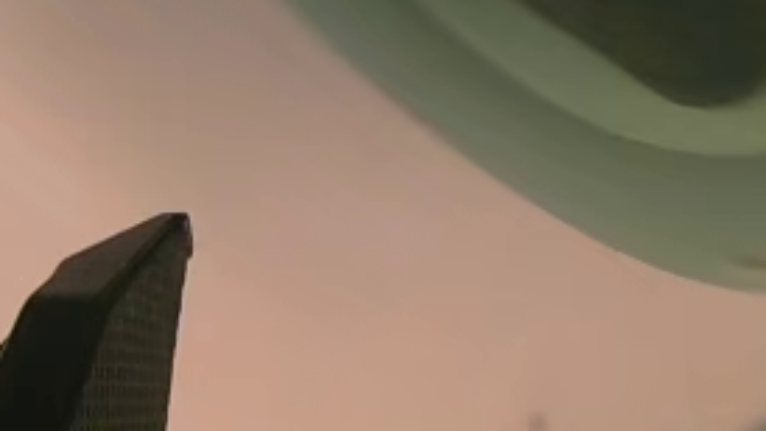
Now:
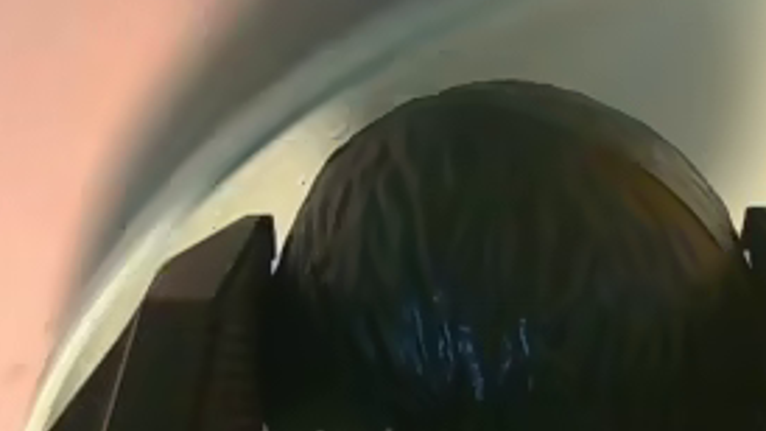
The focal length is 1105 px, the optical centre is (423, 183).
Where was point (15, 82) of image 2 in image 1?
out of view
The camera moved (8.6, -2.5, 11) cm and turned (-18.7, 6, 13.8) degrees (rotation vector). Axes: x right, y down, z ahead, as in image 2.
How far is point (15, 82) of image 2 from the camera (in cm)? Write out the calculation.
In image 1: out of view, so can't triangulate
Estimated depth ≈ 14.7 cm
